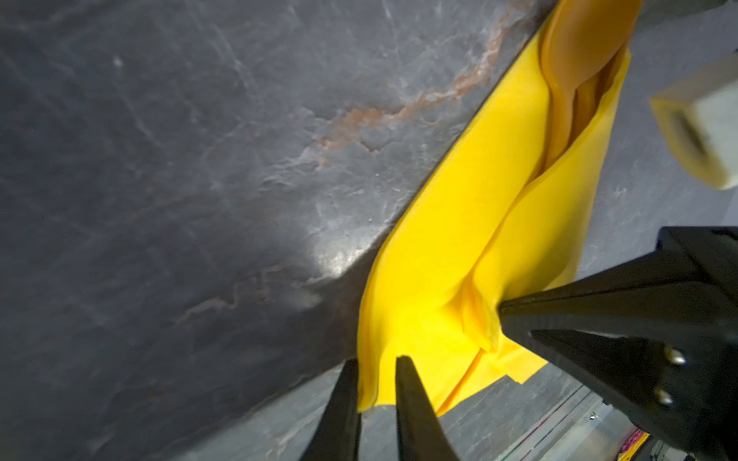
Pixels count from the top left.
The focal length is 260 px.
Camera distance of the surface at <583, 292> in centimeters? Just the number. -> 12.3
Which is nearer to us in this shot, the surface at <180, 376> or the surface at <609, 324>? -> surface at <180, 376>
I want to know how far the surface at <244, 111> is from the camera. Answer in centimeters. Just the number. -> 6.6
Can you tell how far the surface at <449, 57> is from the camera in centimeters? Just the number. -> 9.1
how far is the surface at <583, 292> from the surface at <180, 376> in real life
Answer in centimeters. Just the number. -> 16.3
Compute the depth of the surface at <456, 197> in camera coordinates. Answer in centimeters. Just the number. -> 10.7
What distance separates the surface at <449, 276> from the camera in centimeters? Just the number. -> 11.6
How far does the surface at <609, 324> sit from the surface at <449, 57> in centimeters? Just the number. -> 11.9
